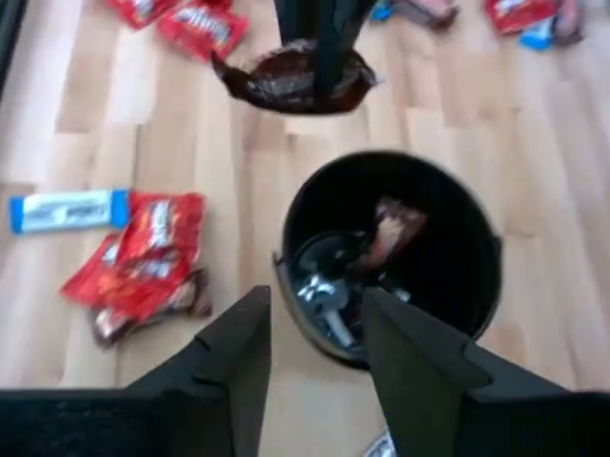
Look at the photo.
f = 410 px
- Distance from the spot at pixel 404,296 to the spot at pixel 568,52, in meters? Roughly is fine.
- about 0.41 m
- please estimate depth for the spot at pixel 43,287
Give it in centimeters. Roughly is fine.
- about 32 cm
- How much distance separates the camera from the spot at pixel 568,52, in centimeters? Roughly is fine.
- about 54 cm
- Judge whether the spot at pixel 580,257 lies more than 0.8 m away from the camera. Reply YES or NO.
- NO
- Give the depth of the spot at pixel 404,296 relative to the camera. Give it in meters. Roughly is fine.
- about 0.37 m
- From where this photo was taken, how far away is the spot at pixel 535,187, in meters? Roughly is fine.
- about 0.45 m
